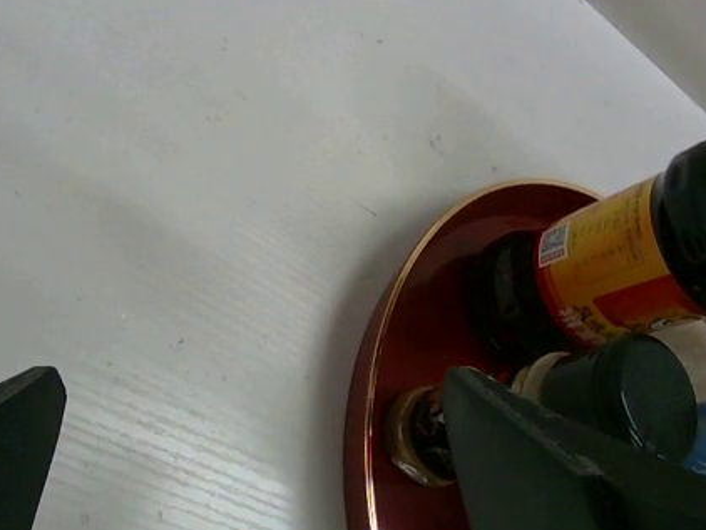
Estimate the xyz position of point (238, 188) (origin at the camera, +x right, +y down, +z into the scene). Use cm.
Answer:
(-4.7, -3.2, 26.8)

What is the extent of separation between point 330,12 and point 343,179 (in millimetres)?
92

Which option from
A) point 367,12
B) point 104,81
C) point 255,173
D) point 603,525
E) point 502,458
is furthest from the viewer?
point 367,12

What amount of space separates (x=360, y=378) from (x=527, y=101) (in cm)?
23.5

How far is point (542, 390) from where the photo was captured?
0.694 feet

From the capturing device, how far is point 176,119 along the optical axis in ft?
0.855

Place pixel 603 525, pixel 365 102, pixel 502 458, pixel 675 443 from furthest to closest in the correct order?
pixel 365 102
pixel 675 443
pixel 502 458
pixel 603 525

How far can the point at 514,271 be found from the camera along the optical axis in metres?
0.299

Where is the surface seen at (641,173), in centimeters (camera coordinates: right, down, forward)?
(19.1, -6.1, 46.7)

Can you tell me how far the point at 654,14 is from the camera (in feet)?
1.781

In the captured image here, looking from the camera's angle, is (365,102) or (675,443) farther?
(365,102)

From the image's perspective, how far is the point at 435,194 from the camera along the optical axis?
338mm

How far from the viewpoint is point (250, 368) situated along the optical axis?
0.803 ft

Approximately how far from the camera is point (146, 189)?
243 mm

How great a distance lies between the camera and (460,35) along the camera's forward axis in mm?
394

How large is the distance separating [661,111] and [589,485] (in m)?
0.489

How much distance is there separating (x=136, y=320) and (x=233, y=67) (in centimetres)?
12.5

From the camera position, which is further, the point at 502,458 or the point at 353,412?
the point at 353,412

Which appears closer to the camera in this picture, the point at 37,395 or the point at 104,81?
the point at 37,395

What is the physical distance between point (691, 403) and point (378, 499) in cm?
11.5

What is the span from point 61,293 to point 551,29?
1.221 feet

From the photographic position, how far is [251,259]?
261 mm

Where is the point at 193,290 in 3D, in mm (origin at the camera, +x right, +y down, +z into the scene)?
(-60, 9, 241)
